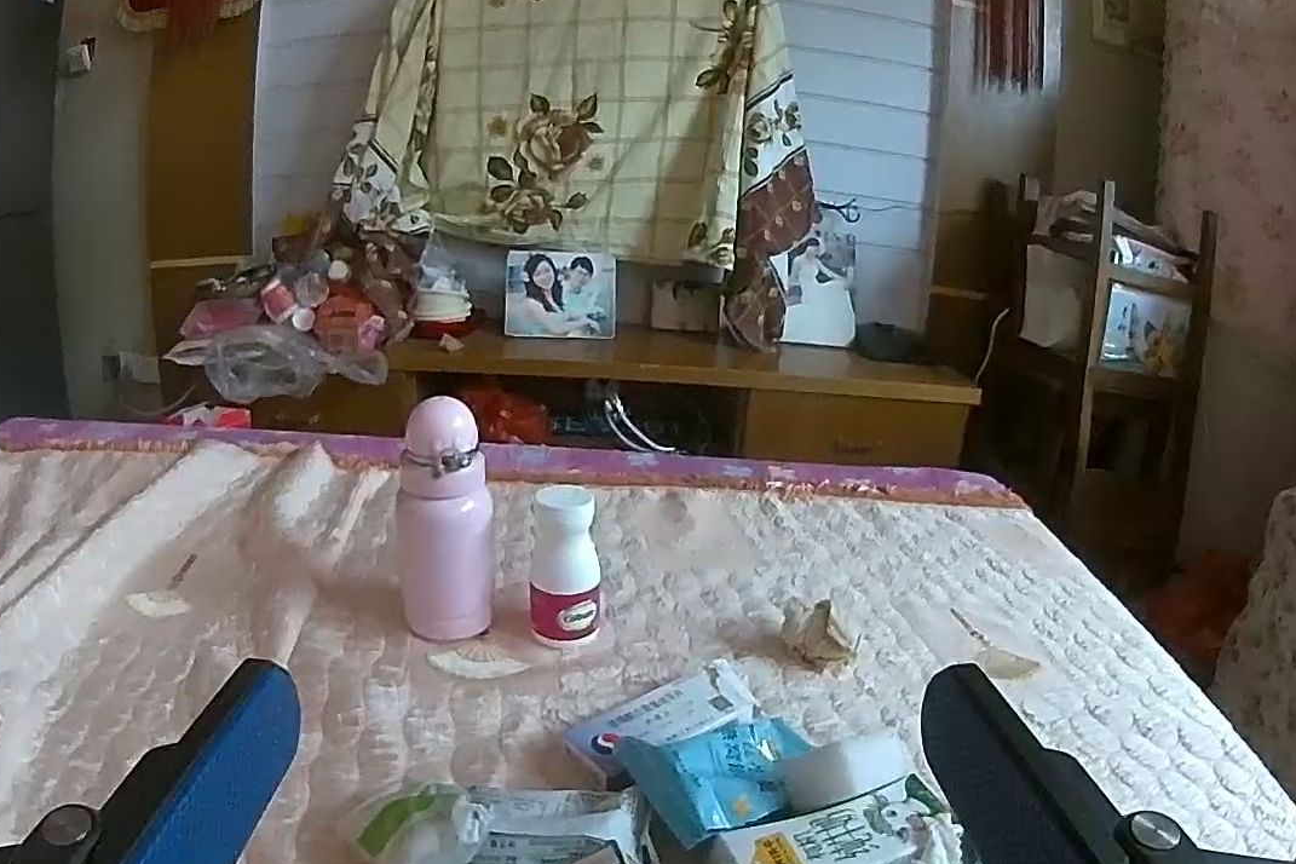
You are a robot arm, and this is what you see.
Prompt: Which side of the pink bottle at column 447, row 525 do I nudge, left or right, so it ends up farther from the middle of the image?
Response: right

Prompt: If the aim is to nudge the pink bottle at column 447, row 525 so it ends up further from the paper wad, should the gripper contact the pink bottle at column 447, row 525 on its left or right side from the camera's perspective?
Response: right

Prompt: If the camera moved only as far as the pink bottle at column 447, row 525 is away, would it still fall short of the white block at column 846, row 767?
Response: no

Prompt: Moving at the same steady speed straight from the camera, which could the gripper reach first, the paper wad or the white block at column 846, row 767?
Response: the white block

